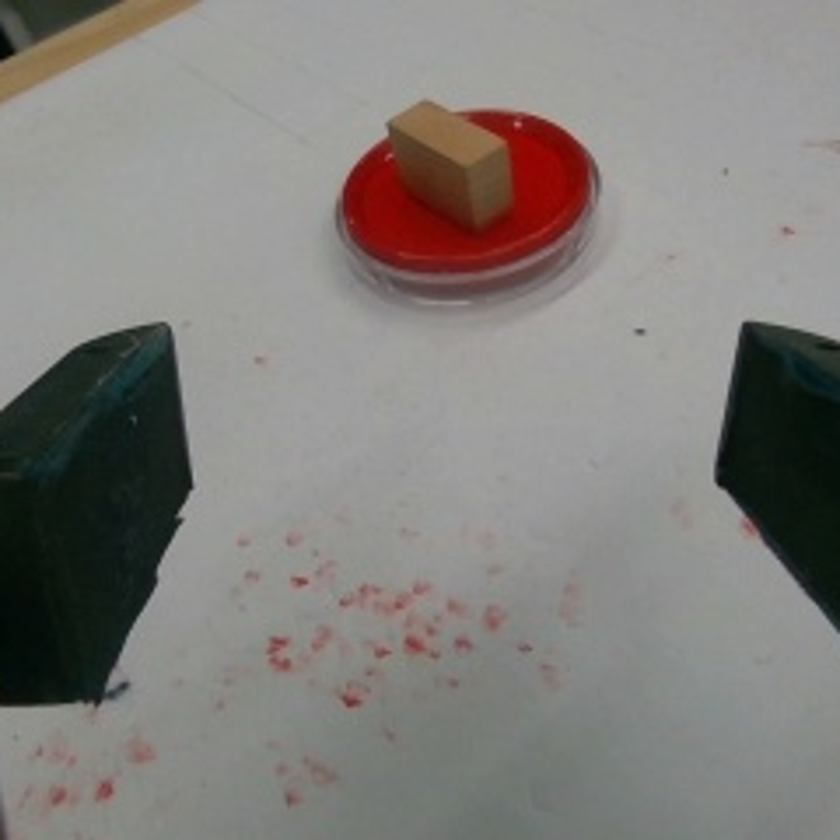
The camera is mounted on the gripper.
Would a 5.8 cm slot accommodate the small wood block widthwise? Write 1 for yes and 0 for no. 1
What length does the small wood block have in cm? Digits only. 4.2
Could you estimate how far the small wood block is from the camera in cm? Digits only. 20.5
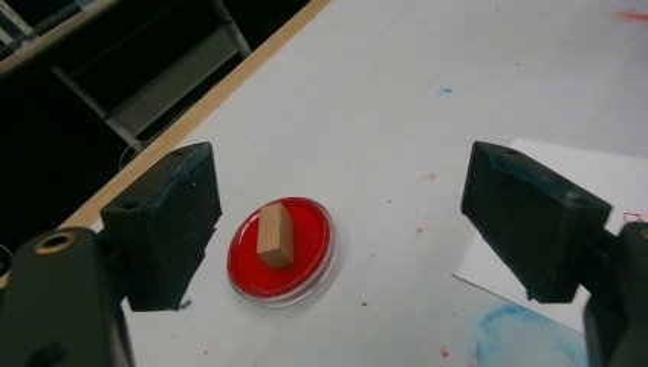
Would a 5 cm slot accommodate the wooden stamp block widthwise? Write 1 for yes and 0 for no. 1
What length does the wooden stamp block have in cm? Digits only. 4.0
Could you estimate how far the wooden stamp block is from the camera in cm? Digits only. 20.0
